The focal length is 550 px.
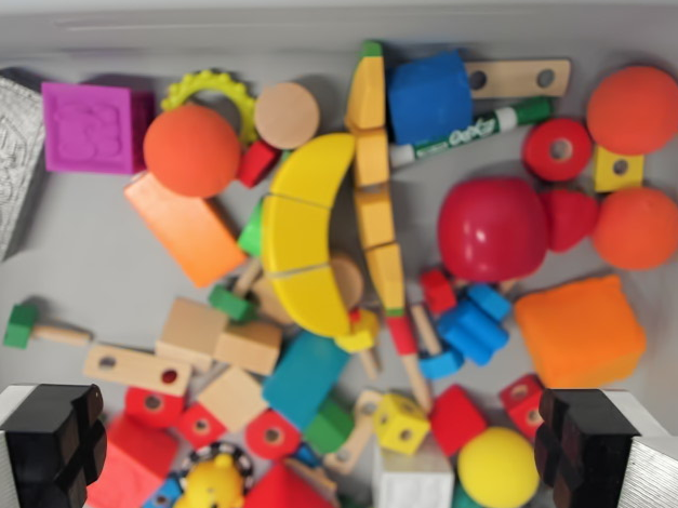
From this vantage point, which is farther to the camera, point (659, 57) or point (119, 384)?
point (119, 384)

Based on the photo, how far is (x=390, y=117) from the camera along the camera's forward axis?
1.205ft

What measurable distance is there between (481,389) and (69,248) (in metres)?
0.352

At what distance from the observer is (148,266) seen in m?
0.430

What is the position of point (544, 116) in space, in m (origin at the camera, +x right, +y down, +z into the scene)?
(0.149, -0.100, 0.398)

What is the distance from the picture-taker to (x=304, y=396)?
1.365ft

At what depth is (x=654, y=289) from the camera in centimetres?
45.1

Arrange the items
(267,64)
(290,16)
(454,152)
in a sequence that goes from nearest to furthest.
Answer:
(290,16)
(267,64)
(454,152)

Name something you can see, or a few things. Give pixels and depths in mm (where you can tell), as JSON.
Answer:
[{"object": "orange ball", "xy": [191, 150], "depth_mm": 344}, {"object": "blue foam block", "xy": [429, 96], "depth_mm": 356}, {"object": "yellow ball", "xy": [497, 467], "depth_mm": 426}, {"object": "white block", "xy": [413, 483], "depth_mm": 428}, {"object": "orange rectangular block", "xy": [186, 229], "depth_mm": 403}, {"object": "yellow-green toothed ring", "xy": [213, 84]}]

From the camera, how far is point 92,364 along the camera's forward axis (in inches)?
17.20

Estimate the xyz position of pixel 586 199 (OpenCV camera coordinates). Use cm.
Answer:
(17.9, -3.9, 39.6)

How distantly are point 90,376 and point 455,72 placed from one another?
36.5 centimetres

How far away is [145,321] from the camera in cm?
44.2

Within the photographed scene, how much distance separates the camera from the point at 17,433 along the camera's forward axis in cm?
9.0

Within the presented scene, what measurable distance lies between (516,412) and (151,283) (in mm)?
310

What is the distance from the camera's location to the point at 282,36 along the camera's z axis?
33.4 cm

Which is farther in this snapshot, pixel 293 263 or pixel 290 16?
pixel 293 263

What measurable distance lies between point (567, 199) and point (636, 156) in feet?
0.260
